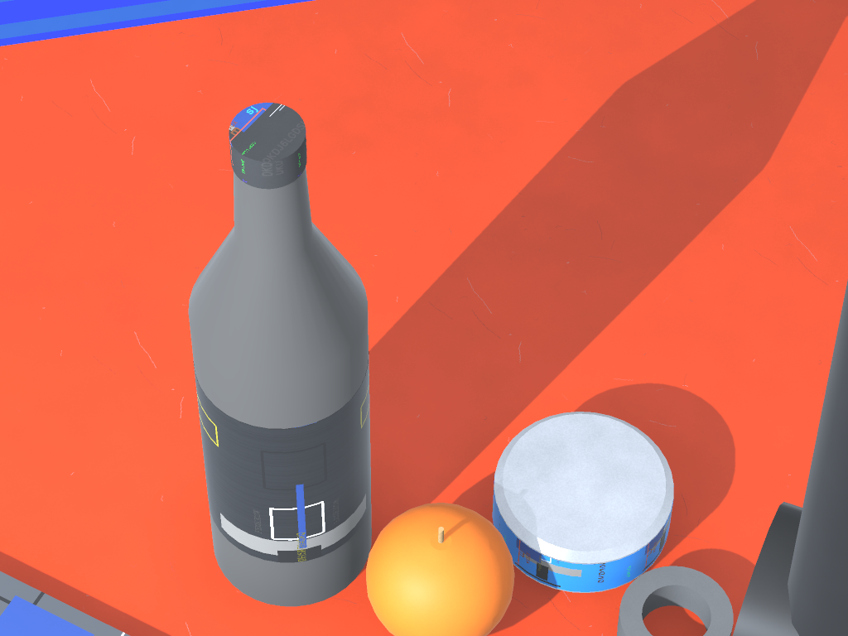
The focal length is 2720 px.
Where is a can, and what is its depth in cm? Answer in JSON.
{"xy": [583, 501], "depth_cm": 127.5}
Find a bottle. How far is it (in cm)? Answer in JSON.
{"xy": [282, 380], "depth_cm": 113.1}
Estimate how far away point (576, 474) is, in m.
1.284
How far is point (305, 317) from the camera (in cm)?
111.9
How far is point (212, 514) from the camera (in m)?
1.259
